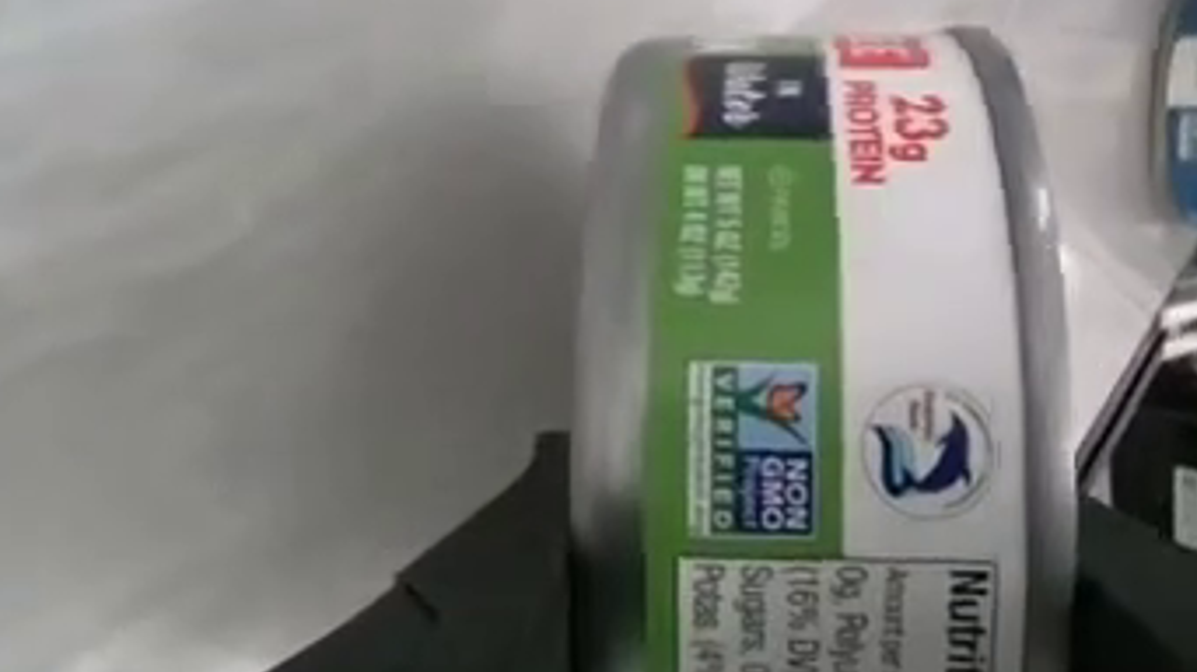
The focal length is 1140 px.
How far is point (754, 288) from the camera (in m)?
0.078
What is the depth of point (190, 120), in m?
0.103
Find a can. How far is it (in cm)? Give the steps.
Pixel: (820, 481)
Edges: (575, 470), (1069, 470)
Span in the image = 1069 - 575 = 494 px
Actual span ≈ 3.3 cm
Distance from the camera = focal length × actual span / span in the image = 1140 × 3.3 / 494 = 7.6 cm
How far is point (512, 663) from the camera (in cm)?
6.5
